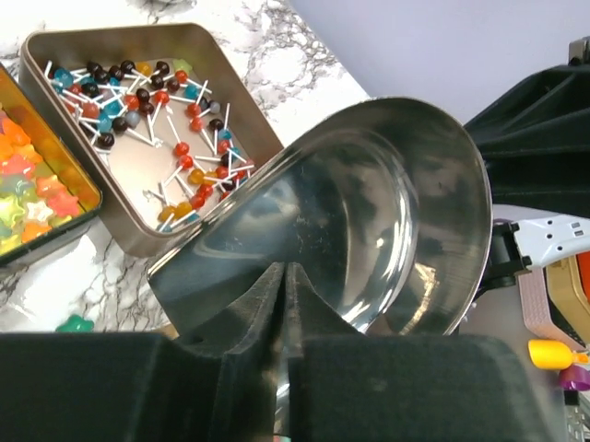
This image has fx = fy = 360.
[request] If I pad the canvas so the pink star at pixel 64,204 ends up centred, which side needs no padding, left or right?
[reply] right
[request] Would the centre of the photo get closer to the pink star if the pink star were nudged slightly leftward?
[reply] no
[request] When the gold tin at pixel 127,220 is dragged toward the photo's centre, which side of it trails, left or right?
[reply] left
[request] To retreat from the gold tin at pixel 127,220, should a gripper at the image's centre head left or right in the picture?
[reply] right
